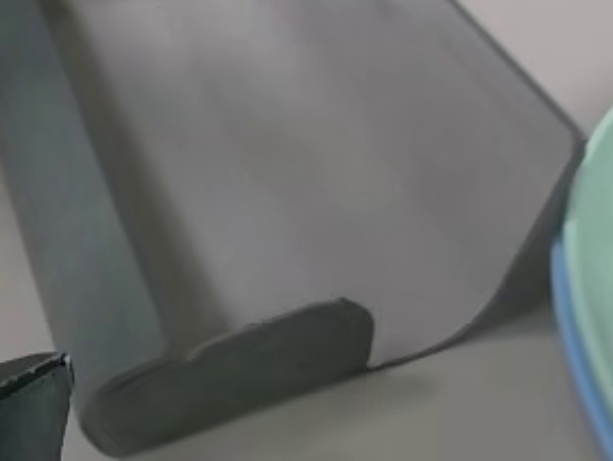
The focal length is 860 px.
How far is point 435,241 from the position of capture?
0.638 ft

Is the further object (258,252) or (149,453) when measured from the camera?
(258,252)

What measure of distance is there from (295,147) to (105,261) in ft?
0.24

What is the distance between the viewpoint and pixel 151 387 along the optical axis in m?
0.14

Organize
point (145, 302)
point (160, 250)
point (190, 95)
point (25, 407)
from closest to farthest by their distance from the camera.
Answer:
point (25, 407), point (145, 302), point (160, 250), point (190, 95)

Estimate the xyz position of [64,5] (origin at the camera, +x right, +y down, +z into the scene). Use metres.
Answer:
(-0.070, -0.065, 0.248)

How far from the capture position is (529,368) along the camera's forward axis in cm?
17.6

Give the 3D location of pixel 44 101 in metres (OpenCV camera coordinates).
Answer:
(-0.056, -0.028, 0.184)

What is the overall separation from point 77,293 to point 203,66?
0.10 m

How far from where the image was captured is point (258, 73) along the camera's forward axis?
0.23 meters

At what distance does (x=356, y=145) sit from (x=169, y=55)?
0.06 metres

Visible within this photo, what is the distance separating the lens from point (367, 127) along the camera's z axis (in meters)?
0.22

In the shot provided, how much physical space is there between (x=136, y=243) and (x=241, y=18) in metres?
0.11

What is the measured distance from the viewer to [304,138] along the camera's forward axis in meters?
0.22

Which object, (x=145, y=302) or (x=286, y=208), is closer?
(x=145, y=302)

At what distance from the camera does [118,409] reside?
144 millimetres

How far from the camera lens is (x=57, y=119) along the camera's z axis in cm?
18.0

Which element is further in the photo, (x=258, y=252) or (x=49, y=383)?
(x=258, y=252)

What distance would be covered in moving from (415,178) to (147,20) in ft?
0.31

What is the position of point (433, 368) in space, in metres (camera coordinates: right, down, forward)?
(0.025, 0.028, 0.173)

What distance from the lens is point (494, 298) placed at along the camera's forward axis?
18.3 cm

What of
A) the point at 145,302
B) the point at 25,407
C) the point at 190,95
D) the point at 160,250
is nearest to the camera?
the point at 25,407

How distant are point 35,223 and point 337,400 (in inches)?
2.68
